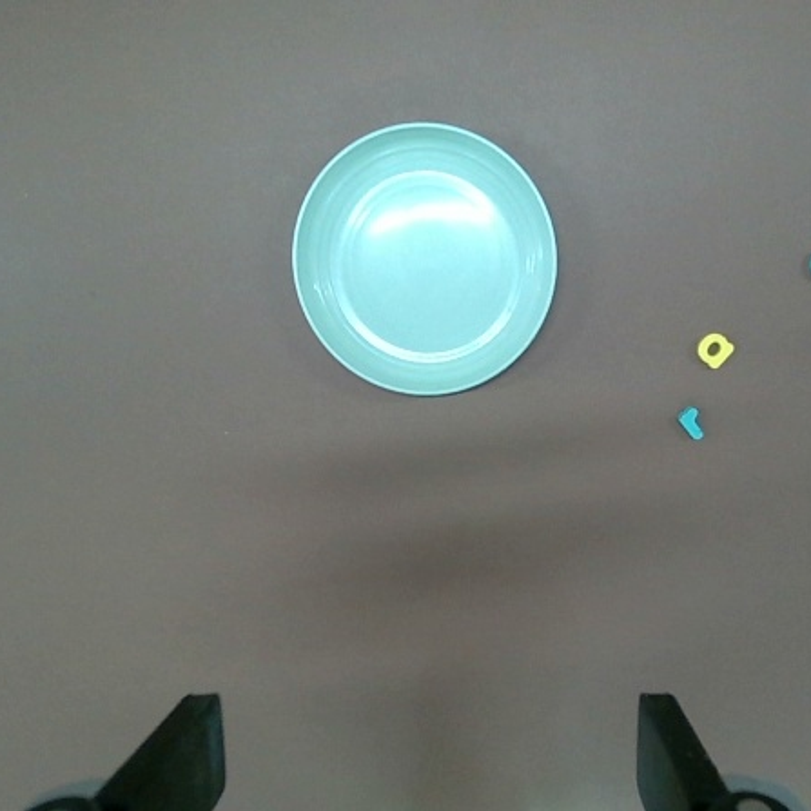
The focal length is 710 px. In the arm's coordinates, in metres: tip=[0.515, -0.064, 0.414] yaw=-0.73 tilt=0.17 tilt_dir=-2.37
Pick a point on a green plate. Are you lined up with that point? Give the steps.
Green plate: at (425, 240)
Spot straight below the gripper: (469, 388)
Offset right in the picture ≈ -0.031 m
Offset up in the picture ≈ 0.116 m
Picture right, in the arm's axes = (cos(yaw), sin(yaw)) = (cos(-0.73), sin(-0.73)) = (0.745, -0.667)
Picture up, in the arm's axes = (-sin(yaw), cos(yaw)) = (0.667, 0.745)
Move = offset right × picture right + offset up × picture up = -0.031 × (0.745, -0.667) + 0.116 × (0.667, 0.745) = (0.054, 0.107) m
Target = tip + move = (0.515, -0.064) + (0.054, 0.107) = (0.569, 0.043) m
Distance to move = √(0.054² + 0.107²) = 0.120 m
Lined up (within 0.02 m)? 0.120 ≥ 0.02, so no
